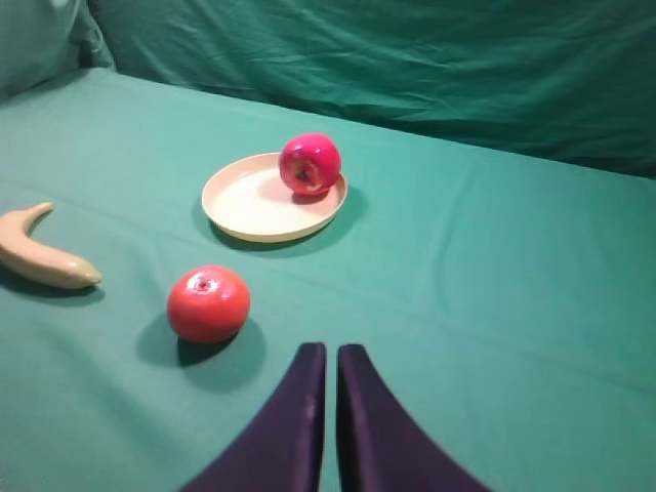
how far apart the table seen at (513,265) and the yellow plate seen at (246,211)
A. 32 cm B. 56 cm C. 19 cm
A. 32 cm
Quick one: depth of pixel (134,425)?
A. 25 cm B. 71 cm C. 43 cm
C. 43 cm
What's farther from the viewpoint: the table seen at (513,265) or pixel (364,361)?
A. pixel (364,361) B. the table seen at (513,265)
B. the table seen at (513,265)
Pixel (60,160) — depth?
A. 138 cm B. 78 cm
B. 78 cm
